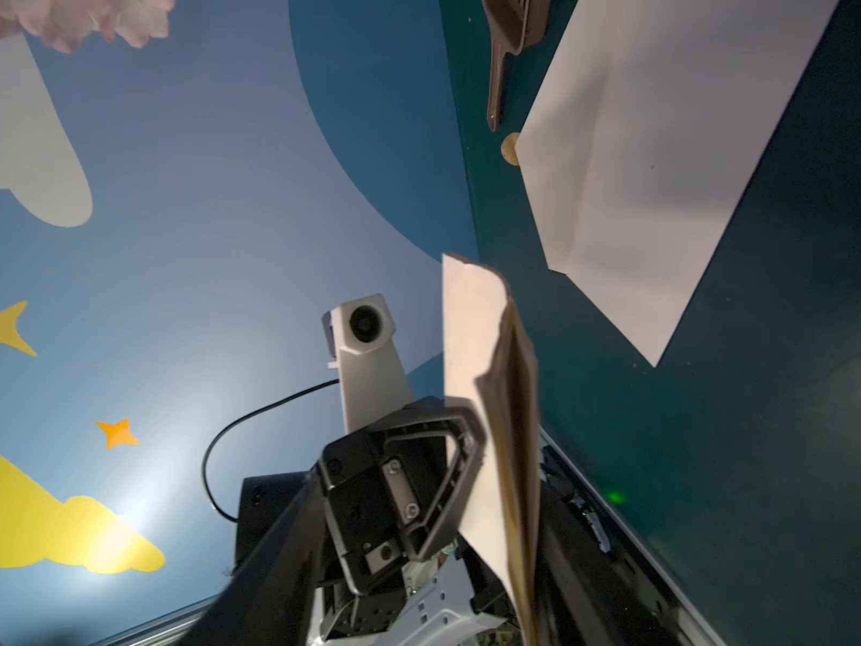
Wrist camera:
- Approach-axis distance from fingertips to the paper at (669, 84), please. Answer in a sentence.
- The fingertips would come level with the paper at (669, 84) after a forward move of 16.5 cm.
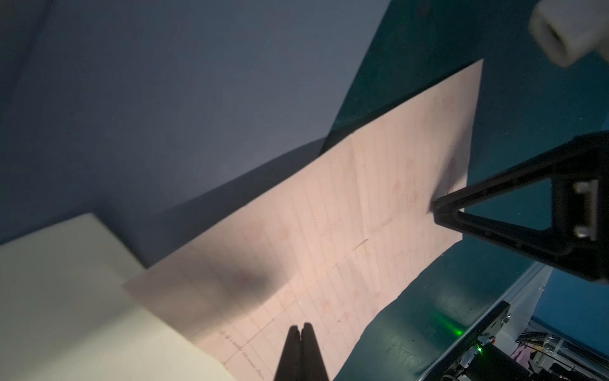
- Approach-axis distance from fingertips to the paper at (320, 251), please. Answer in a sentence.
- The fingertips would come level with the paper at (320, 251) after a forward move of 3.3 cm.
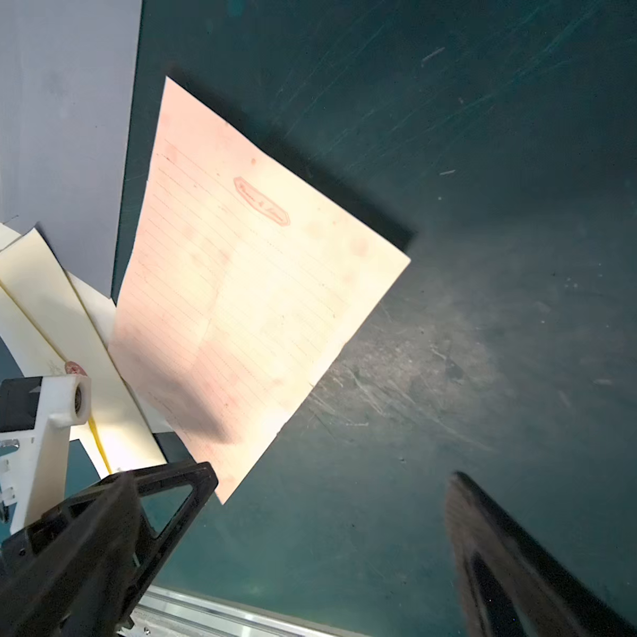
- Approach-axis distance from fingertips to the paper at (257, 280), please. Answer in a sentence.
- The fingertips would come level with the paper at (257, 280) after a forward move of 11.9 cm.
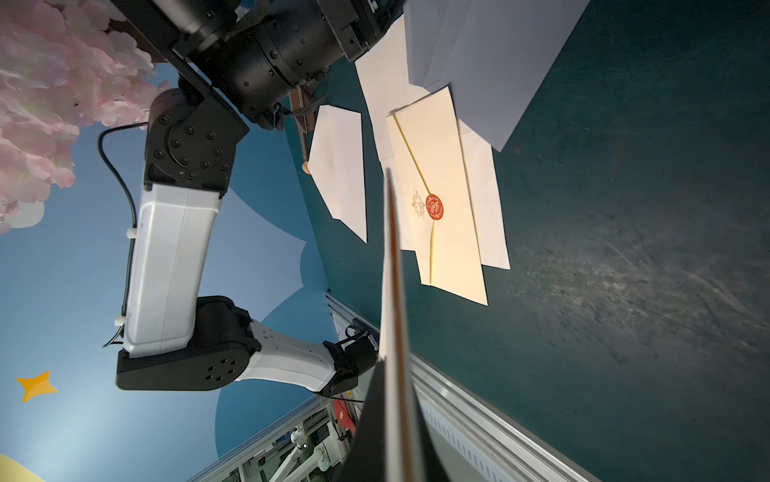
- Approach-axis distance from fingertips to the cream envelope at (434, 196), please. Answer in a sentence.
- The fingertips would come level with the cream envelope at (434, 196) after a forward move of 23.6 cm.
